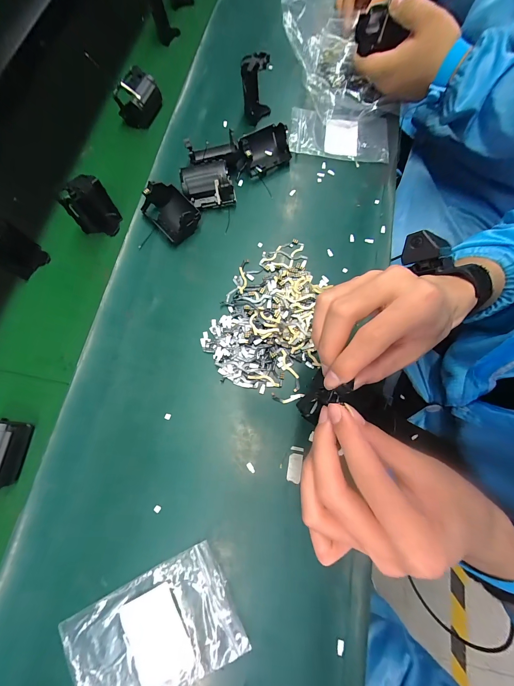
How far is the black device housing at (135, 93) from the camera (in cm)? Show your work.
Edges: (153, 78), (123, 120)
Real span ≈ 8.3 cm
Span in pixels = √((153 − 123)² + (120 − 78)²) = 52 px
Focal length ≈ 270 px
Depth = focal length × real span ÷ span in pixels = 270 × 8.3 ÷ 52 = 43.1 cm
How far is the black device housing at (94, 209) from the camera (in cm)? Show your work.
Edges: (69, 180), (115, 236)
Real span ≈ 9.7 cm
Span in pixels = √((115 − 69)² + (236 − 180)²) = 72 px
Depth = focal length × real span ÷ span in pixels = 270 × 9.7 ÷ 72 = 36.4 cm
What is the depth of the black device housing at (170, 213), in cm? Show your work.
Edges: (145, 187), (193, 234)
Real span ≈ 9.1 cm
Span in pixels = √((193 − 145)² + (234 − 187)²) = 67 px
Depth = focal length × real span ÷ span in pixels = 270 × 9.1 ÷ 67 = 36.7 cm
